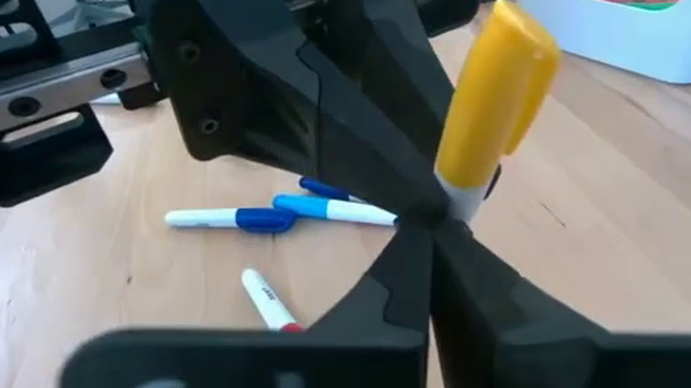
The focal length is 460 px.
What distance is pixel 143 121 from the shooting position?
1.433 feet

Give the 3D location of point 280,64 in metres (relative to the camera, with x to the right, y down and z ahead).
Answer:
(-0.015, -0.030, 0.108)

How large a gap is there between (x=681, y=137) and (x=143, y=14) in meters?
0.35

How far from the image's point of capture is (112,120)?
0.45 meters

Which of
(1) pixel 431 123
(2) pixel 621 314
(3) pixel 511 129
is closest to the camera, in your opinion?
(3) pixel 511 129

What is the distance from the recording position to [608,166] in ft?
0.99

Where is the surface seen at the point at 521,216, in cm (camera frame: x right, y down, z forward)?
(10.9, 1.4, 28.1)

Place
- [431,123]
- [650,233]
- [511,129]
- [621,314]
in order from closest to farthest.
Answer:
[511,129] < [431,123] < [621,314] < [650,233]

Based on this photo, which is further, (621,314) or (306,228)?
(306,228)

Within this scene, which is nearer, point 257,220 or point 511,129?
point 511,129

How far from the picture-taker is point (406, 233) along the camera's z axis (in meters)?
0.10

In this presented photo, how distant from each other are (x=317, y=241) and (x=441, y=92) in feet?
0.62

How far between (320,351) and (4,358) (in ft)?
0.96

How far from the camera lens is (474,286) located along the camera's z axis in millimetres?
72

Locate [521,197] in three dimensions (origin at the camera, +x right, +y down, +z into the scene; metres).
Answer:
(0.114, 0.002, 0.294)

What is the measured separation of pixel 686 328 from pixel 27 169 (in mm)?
269

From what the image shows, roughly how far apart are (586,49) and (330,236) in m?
0.28

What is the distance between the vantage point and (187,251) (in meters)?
0.30

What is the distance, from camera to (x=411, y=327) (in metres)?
0.06

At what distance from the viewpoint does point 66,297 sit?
28.8cm

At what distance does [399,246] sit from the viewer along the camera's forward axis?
0.09m

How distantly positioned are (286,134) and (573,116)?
306 millimetres

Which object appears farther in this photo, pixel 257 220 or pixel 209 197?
pixel 209 197
